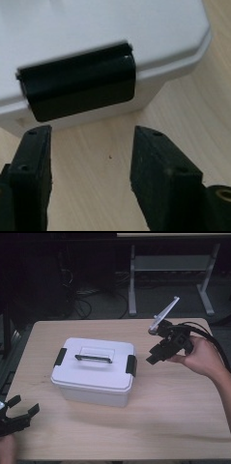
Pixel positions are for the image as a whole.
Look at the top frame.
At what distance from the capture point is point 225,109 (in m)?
0.326

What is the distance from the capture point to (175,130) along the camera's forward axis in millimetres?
315

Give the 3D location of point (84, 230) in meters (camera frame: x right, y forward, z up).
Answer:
(-0.032, 0.278, -0.118)

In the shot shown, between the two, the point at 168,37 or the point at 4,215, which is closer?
the point at 4,215

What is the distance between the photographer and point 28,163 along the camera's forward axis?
0.074 meters

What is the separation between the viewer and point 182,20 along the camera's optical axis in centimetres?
17.8

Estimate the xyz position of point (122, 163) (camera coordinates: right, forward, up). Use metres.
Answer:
(0.007, 0.300, -0.051)

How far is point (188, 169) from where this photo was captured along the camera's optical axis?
76 mm

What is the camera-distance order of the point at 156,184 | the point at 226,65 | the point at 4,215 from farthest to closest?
1. the point at 226,65
2. the point at 156,184
3. the point at 4,215

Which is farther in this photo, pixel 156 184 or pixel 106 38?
pixel 106 38

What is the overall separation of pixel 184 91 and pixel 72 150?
0.461 feet

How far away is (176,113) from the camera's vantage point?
0.320m

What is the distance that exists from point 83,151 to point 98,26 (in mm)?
160

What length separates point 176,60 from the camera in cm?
18.1

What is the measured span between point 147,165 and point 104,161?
214 millimetres

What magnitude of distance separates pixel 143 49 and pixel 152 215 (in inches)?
4.37

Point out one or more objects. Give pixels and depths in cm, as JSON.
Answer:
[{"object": "latch", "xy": [79, 89], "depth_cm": 16.5}, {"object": "box", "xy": [49, 32], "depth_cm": 16.7}]

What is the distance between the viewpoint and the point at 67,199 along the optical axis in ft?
0.933
